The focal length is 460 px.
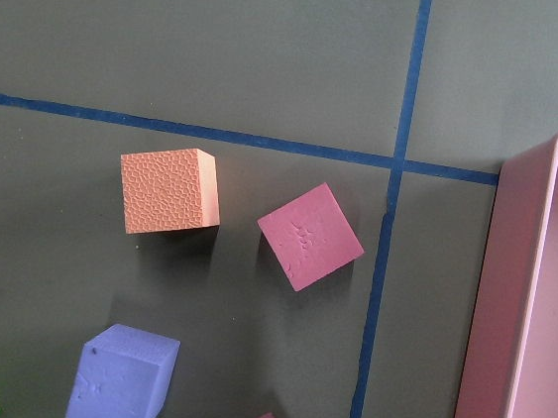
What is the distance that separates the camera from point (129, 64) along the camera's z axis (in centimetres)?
40.7

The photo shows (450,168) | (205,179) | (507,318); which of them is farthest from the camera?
(450,168)

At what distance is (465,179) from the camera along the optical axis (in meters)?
0.392

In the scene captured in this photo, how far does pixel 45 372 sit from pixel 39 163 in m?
0.185

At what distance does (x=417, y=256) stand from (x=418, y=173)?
0.071 meters

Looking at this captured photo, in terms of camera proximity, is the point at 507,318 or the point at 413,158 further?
the point at 413,158

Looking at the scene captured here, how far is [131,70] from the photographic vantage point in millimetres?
407

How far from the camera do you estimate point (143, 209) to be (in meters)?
0.348

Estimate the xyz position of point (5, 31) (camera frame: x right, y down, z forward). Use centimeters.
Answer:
(-24.6, -16.0, 41.5)

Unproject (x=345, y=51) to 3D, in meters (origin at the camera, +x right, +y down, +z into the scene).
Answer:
(0.058, -0.138, 0.396)

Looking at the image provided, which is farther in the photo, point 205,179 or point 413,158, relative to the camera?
point 413,158

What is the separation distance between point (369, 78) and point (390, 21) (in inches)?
2.12

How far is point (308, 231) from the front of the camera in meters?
0.340

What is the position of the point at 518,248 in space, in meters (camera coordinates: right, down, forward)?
(0.170, 0.028, 0.321)

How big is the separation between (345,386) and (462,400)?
9.7 centimetres

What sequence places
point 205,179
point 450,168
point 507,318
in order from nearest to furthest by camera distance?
1. point 507,318
2. point 205,179
3. point 450,168

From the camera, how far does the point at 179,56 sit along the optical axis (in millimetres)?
404

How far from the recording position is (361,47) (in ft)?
1.295

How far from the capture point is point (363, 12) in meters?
0.394

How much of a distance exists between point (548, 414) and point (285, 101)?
35.2 cm

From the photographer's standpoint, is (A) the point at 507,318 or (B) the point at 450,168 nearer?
(A) the point at 507,318

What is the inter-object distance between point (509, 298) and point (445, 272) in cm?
7.6

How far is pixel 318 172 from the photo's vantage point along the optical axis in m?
0.398
